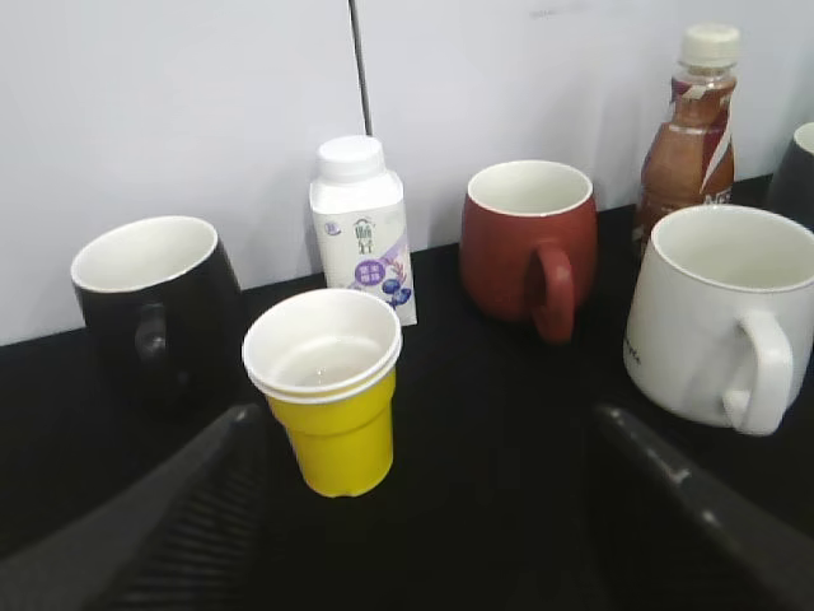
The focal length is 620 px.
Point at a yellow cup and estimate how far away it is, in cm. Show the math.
Position in the image: (321, 353)
Endpoints: (322, 289), (322, 494)
Size in the image = 494 − 289 = 205 px
Physical size ≈ 9.8 cm
Distance from the camera = focal length × physical size / size in the image = 620 × 9.8 / 205 = 29.6 cm
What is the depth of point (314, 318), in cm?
30.7
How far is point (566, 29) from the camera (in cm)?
42.8
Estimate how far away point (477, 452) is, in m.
0.32
